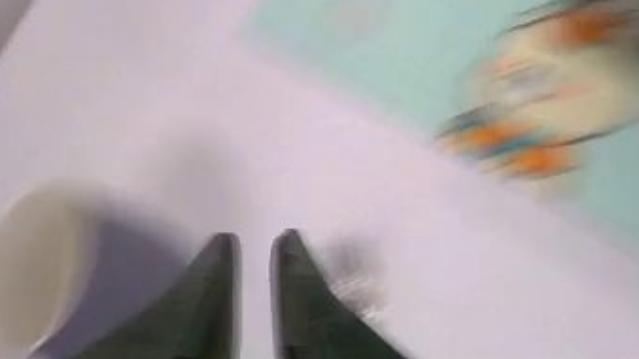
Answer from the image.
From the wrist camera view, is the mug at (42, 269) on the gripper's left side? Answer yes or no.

Yes

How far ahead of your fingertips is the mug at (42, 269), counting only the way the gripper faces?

To be level with the mug at (42, 269), the gripper must still advance 0.101 m.

